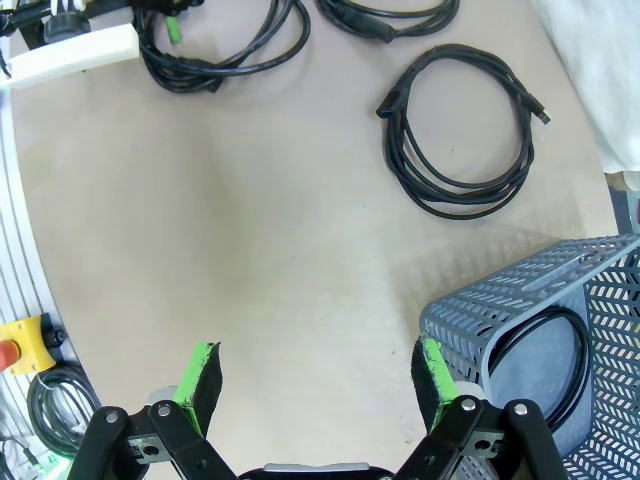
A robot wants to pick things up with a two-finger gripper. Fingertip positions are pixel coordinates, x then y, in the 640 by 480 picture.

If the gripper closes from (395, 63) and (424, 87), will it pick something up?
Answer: Yes

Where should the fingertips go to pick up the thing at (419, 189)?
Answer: [[489, 165], [512, 210]]

